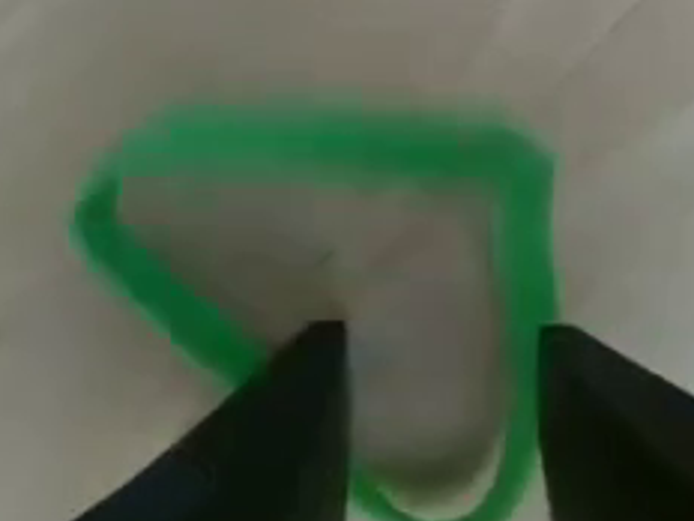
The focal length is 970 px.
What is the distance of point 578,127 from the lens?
10.5 cm

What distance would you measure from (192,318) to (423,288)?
25 millimetres

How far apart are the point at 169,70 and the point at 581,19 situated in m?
0.04

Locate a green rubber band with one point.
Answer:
(312,300)

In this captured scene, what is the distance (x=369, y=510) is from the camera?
113 mm

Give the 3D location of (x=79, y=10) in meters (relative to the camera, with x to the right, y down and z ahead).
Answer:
(-0.026, -0.025, 0.093)

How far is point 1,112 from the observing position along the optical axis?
94 mm

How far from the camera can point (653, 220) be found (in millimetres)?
109

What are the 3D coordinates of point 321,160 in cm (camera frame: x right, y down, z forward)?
(-0.3, -1.1, 10.1)

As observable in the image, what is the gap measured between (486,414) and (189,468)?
4.9 cm

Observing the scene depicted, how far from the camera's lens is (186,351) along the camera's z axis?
0.341 feet

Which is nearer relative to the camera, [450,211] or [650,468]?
[650,468]

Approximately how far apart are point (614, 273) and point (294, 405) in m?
0.04

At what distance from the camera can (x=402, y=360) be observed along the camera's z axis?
0.356 feet

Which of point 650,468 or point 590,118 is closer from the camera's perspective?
point 650,468

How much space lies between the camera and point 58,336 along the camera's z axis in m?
0.10

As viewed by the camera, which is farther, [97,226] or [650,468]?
[97,226]

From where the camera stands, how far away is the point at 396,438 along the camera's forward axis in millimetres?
111
